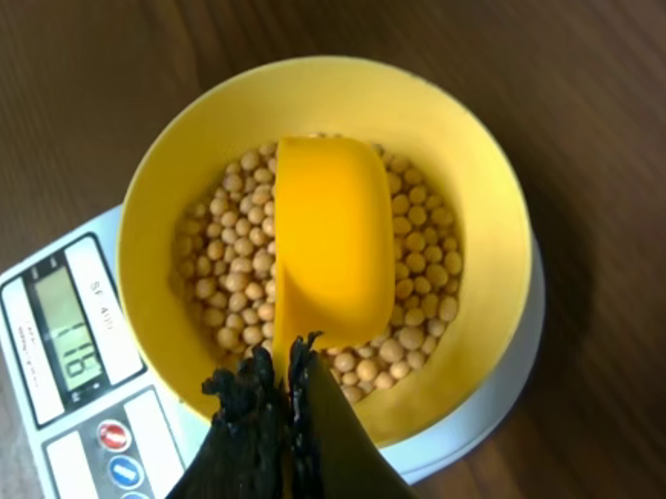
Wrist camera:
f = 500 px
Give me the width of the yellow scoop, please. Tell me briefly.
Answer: Close to 0.032 m.
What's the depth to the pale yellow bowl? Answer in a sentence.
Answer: It's about 0.167 m away.
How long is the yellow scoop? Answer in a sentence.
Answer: I'd say 0.060 m.
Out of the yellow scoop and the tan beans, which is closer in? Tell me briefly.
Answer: the yellow scoop
